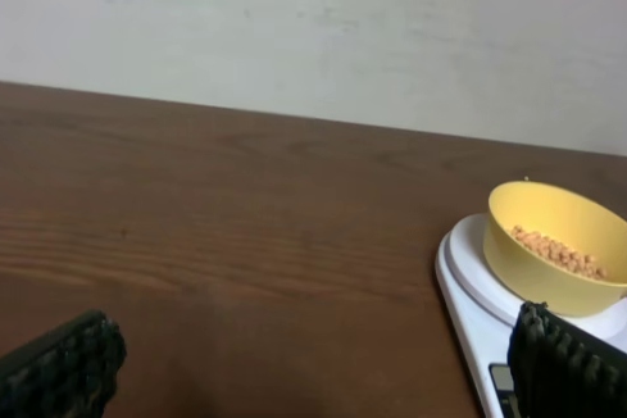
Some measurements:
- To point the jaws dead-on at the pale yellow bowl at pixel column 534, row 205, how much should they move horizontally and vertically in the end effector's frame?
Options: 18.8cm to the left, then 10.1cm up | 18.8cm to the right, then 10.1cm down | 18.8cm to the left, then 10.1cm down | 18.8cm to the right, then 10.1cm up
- 18.8cm to the right, then 10.1cm down
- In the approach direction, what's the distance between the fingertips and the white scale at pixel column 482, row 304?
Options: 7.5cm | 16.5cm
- 16.5cm
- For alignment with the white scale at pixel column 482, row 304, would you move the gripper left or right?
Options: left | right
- right
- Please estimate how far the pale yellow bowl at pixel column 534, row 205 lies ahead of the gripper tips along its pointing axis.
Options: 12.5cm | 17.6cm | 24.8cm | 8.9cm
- 24.8cm
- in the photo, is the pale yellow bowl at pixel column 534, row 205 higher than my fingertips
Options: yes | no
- yes
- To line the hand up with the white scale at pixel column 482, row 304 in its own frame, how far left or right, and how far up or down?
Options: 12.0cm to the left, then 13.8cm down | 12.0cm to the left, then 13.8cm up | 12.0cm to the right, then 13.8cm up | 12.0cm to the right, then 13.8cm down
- 12.0cm to the right, then 13.8cm down
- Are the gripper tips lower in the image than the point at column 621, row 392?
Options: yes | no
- no
